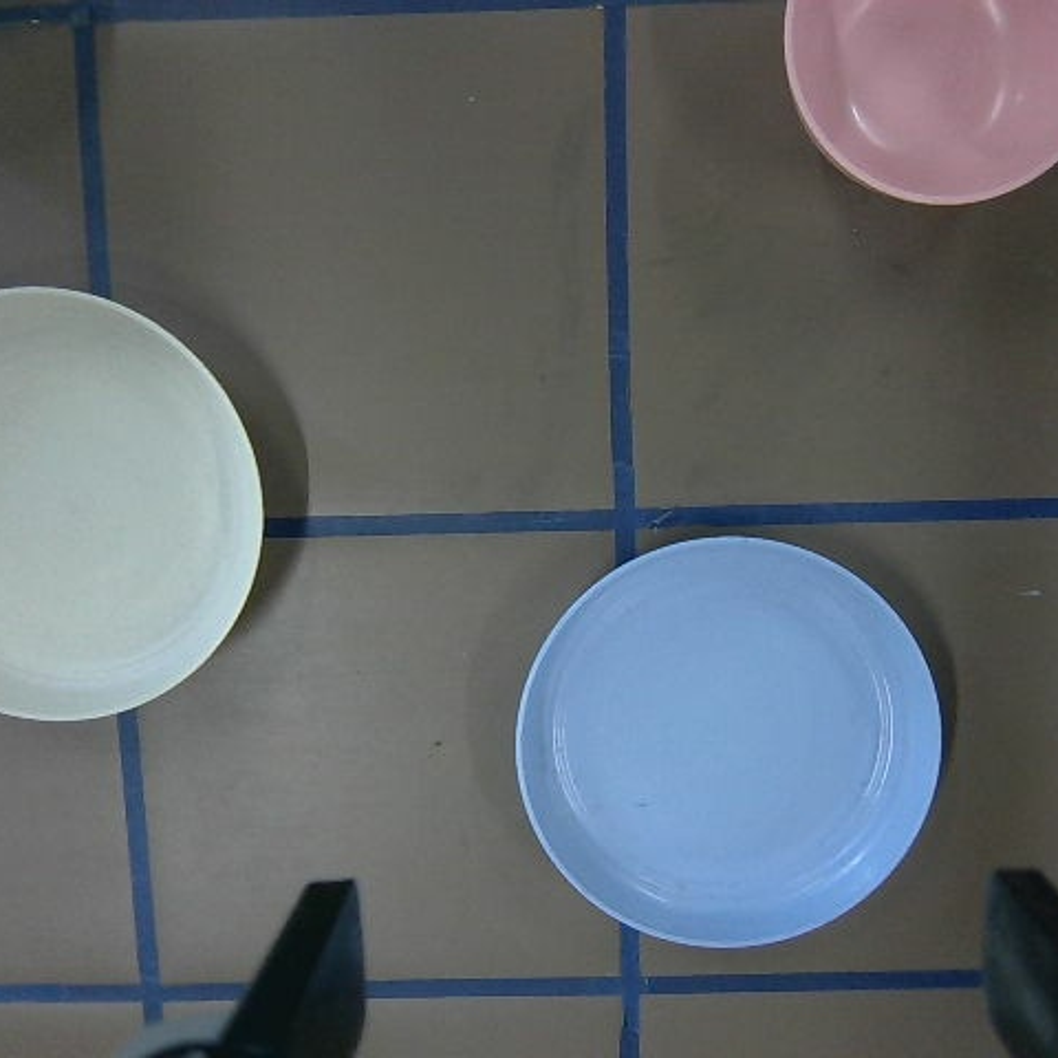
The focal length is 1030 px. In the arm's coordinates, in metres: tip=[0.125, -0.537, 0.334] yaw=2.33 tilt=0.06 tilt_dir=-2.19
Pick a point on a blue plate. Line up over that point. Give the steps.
Blue plate: at (732, 741)
Going straight down, the gripper lands at: (625, 610)
Gap right in the picture ≈ 0.051 m
Gap up in the picture ≈ -0.067 m
Picture right, in the arm's axes = (cos(yaw), sin(yaw)) = (cos(2.33), sin(2.33)) = (-0.688, 0.725)
Picture up, in the arm's axes = (-sin(yaw), cos(yaw)) = (-0.725, -0.688)
Move = gap right × picture right + gap up × picture up = 0.051 × (-0.688, 0.725) + (-0.067) × (-0.725, -0.688) = (0.013, 0.083) m
Goal = tip + move = (0.125, -0.537) + (0.013, 0.083) = (0.138, -0.454) m
Distance to move = √(0.013² + 0.083²) = 0.084 m
Lined up before the move (within 0.02 m)? 0.084 ≥ 0.02, so no
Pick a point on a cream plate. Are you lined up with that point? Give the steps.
Cream plate: at (60, 501)
Going straight down, the gripper lands at: (625, 610)
Gap right in the picture ≈ -0.270 m
Gap up in the picture ≈ 0.057 m
Picture right, in the arm's axes = (cos(yaw), sin(yaw)) = (cos(2.33), sin(2.33)) = (-0.688, 0.725)
Picture up, in the arm's axes = (-sin(yaw), cos(yaw)) = (-0.725, -0.688)
Move = gap right × picture right + gap up × picture up = -0.270 × (-0.688, 0.725) + 0.057 × (-0.725, -0.688) = (0.144, -0.235) m
Goal = tip + move = (0.125, -0.537) + (0.144, -0.235) = (0.269, -0.772) m
Distance to move = √(0.144² + (-0.235)²) = 0.276 m
Lined up (within 0.02 m)? 0.276 ≥ 0.02, so no
